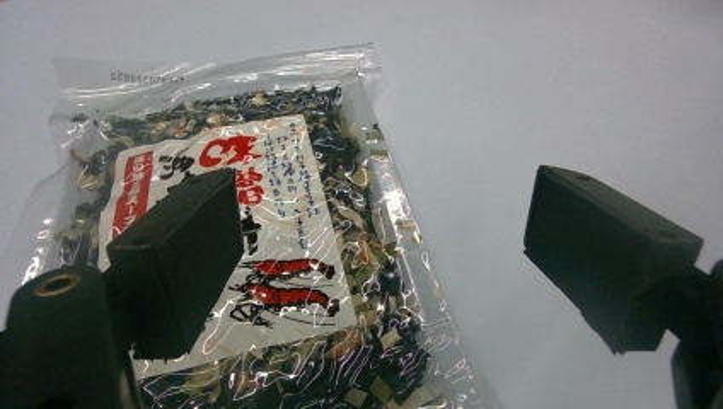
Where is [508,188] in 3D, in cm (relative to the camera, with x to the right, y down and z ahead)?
(7.7, -0.9, 19.3)

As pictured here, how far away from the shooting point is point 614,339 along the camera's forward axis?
76 mm

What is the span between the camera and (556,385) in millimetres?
141

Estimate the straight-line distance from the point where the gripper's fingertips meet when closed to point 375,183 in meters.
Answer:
0.075

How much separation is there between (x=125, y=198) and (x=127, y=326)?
0.425ft

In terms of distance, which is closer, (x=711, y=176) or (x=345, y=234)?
(x=345, y=234)

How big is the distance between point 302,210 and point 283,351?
0.062 metres

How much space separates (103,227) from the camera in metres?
0.161

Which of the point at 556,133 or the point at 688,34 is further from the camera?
the point at 688,34

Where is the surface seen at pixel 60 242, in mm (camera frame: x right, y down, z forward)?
(-131, 17, 159)

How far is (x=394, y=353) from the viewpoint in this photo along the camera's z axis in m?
0.138

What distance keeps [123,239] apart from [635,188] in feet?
0.741

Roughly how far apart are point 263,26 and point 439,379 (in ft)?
0.864

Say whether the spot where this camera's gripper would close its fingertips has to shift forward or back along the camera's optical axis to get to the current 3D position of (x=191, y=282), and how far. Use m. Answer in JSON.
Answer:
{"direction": "back", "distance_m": 0.031}

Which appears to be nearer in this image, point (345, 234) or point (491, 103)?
point (345, 234)

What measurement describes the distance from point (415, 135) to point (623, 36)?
0.616 ft

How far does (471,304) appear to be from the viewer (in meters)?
0.160

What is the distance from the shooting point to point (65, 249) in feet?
0.516

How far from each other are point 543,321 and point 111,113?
0.818 feet

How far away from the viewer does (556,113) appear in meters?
0.225

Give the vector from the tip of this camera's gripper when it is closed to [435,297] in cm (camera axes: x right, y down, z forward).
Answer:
(2.5, 4.2, 4.3)

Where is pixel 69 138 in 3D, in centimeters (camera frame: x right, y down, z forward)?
(-16.0, -3.6, 20.1)

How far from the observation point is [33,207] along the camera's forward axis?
17.6 centimetres

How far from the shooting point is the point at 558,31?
27.1 centimetres

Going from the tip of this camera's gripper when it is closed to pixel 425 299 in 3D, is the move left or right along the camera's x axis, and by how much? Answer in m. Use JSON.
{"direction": "right", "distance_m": 0.021}

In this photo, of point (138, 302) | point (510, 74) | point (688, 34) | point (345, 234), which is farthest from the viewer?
point (688, 34)

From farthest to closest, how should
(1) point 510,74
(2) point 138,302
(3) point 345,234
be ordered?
1. (1) point 510,74
2. (3) point 345,234
3. (2) point 138,302
